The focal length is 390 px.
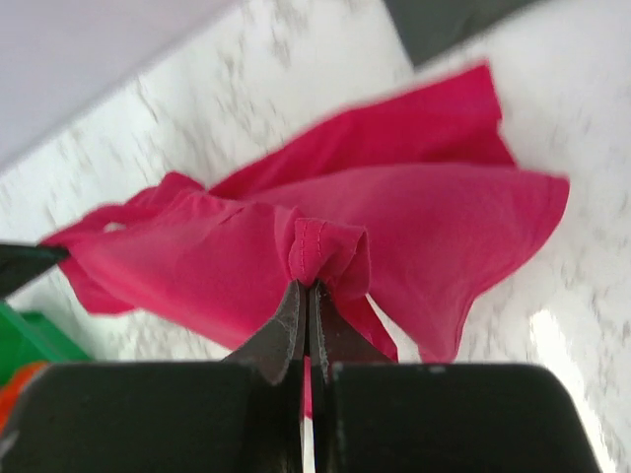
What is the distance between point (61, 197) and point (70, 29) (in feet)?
0.942

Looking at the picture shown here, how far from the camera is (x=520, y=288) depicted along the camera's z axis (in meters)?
0.349

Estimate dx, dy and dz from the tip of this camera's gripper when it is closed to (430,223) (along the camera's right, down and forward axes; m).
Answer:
(0.087, -0.031, 0.133)

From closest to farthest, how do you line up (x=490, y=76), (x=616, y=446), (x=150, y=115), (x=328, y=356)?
(x=328, y=356) → (x=616, y=446) → (x=490, y=76) → (x=150, y=115)

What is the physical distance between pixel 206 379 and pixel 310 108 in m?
0.469

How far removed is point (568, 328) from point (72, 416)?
15.29 inches

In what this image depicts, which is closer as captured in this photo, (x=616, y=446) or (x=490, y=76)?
(x=616, y=446)

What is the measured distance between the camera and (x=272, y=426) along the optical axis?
0.168 feet

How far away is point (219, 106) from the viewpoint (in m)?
0.535

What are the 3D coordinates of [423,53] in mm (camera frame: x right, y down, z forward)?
(116, -194, 403)

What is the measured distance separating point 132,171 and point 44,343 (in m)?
0.282

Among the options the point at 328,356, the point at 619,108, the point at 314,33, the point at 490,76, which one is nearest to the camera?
the point at 328,356

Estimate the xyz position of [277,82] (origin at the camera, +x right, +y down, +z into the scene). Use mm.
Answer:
(-47, -201, 496)

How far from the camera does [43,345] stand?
1.805 ft

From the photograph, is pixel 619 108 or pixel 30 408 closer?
pixel 30 408

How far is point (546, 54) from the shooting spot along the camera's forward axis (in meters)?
0.361

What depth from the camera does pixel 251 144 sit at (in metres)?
0.502

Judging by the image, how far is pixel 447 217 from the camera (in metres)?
0.287

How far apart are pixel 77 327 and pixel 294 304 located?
2.082ft

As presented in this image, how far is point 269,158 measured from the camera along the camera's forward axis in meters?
0.457

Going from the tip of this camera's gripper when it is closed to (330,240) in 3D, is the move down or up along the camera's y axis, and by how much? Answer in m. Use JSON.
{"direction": "up", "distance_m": 0.020}

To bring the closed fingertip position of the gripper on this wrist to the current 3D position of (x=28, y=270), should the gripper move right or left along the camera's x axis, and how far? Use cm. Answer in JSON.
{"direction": "left", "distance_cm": 25.4}

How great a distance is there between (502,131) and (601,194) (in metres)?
0.102

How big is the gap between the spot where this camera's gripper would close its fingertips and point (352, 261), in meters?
0.022

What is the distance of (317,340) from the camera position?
8.9cm

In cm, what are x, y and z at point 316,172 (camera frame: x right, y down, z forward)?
(0.4, -7.1, 42.3)
